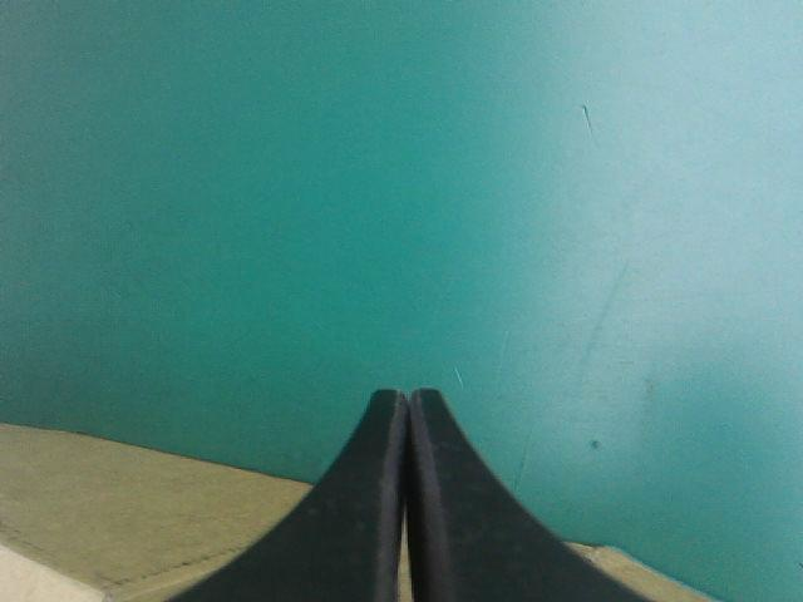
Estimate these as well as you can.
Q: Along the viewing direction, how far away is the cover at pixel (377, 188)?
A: Somewhere near 15 inches.
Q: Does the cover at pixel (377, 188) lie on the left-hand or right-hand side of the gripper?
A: Left for the cover at pixel (377, 188).
